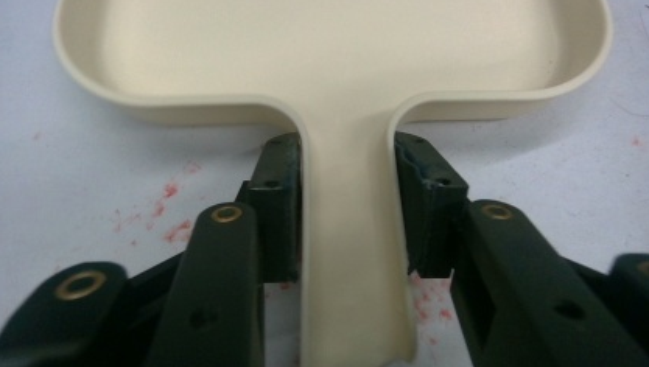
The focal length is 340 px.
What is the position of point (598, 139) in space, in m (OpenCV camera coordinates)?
(0.096, -0.016, 0.117)

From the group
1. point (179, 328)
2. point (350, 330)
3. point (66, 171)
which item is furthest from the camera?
point (66, 171)

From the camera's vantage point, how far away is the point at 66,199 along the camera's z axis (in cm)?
10.8

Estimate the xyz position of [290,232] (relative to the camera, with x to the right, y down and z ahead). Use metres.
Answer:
(-0.007, 0.010, 0.071)

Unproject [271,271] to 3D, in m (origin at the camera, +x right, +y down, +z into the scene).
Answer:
(-0.011, 0.019, 0.074)

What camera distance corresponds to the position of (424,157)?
81 mm

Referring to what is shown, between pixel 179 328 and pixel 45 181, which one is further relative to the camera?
pixel 45 181

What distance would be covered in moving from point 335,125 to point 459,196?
0.05 metres

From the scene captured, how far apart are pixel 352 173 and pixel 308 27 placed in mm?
57

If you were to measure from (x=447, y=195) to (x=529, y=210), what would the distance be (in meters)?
0.06

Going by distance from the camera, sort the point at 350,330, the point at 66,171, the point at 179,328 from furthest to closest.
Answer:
the point at 66,171 → the point at 350,330 → the point at 179,328

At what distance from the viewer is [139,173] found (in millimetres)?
111

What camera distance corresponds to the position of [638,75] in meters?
0.12

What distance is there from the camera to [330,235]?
9.8 centimetres

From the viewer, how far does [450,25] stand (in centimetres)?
12.0

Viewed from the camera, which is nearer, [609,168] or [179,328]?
[179,328]

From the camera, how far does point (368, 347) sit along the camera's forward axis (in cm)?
8.9

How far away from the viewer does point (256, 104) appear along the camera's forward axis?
92 millimetres

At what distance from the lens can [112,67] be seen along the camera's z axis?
110 mm

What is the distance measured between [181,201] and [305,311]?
5.4cm

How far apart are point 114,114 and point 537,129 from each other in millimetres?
147

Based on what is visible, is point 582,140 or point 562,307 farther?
point 582,140

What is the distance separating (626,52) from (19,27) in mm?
229
